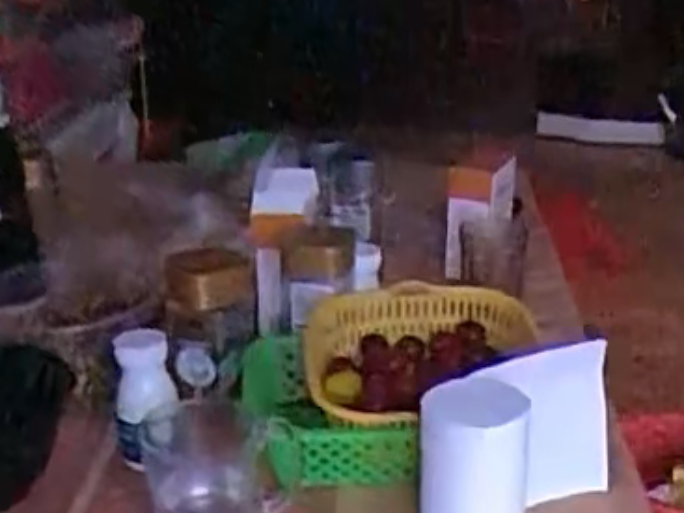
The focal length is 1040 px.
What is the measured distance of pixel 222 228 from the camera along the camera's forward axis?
1.086 meters

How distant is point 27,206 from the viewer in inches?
41.77

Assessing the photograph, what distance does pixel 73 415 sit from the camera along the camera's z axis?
2.832ft

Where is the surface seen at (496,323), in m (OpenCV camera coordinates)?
(0.138, 0.060, 0.914)

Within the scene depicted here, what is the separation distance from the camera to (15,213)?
106.5 cm

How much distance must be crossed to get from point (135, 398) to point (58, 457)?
0.080 metres

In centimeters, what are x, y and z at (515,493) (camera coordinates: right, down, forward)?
(11.9, 16.2, 69.5)

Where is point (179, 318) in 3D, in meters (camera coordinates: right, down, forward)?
(-0.132, 0.051, 0.871)

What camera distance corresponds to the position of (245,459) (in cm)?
73.1

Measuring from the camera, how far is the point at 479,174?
1.133 m

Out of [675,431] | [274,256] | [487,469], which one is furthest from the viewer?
[675,431]

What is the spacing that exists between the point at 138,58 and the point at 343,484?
0.768 metres

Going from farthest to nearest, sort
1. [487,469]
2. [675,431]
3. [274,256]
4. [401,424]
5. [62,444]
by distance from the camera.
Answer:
[675,431] > [274,256] > [62,444] > [401,424] > [487,469]

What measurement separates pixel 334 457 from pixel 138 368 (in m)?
0.169

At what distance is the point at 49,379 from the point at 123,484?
12.2 centimetres

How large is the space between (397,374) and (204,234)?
12.96 inches

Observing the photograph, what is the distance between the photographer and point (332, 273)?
0.967 meters

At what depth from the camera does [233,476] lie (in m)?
0.729

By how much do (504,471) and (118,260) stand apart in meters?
0.444

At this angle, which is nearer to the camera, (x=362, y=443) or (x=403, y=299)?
(x=362, y=443)

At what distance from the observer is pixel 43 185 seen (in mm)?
1118

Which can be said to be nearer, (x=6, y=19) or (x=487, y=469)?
(x=487, y=469)
